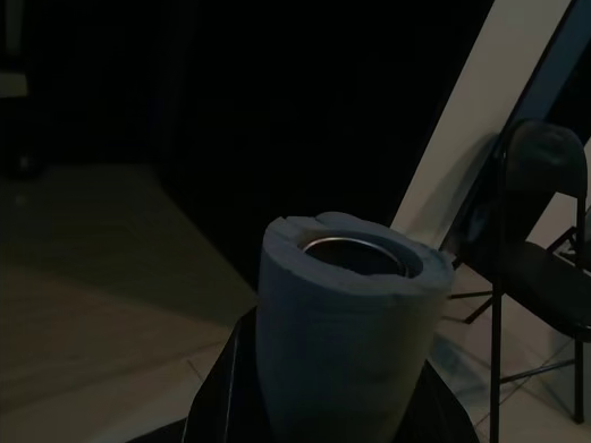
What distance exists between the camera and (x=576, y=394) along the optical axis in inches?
47.61

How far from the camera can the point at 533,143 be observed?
1.060 m

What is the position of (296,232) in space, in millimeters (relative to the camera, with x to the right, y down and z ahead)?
(0, 2, 74)

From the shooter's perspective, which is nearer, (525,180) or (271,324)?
(271,324)

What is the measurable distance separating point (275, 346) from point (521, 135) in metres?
1.110

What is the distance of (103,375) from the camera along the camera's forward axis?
34.24 inches

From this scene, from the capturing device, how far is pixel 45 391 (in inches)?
31.65

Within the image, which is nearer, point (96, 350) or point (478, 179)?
point (96, 350)

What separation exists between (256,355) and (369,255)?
0.081ft

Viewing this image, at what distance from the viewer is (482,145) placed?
1081 millimetres

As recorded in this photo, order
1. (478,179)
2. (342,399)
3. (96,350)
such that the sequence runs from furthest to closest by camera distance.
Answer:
(478,179) → (96,350) → (342,399)

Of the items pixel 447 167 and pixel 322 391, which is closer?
pixel 322 391

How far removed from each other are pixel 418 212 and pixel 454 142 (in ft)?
0.565

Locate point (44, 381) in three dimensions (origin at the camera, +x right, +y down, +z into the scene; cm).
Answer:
(-46.7, 29.8, 81.9)

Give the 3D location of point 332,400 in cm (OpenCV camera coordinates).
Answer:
(0.5, 2.4, 6.2)

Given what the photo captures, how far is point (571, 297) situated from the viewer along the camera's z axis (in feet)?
3.342

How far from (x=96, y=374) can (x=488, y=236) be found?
902 millimetres

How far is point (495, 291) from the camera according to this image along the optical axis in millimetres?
1036

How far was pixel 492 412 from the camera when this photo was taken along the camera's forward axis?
1.005 meters

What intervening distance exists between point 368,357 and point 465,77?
917mm

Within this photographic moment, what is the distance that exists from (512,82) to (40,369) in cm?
112.7

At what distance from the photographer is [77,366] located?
86.6 cm

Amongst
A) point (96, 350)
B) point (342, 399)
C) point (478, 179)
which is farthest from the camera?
point (478, 179)
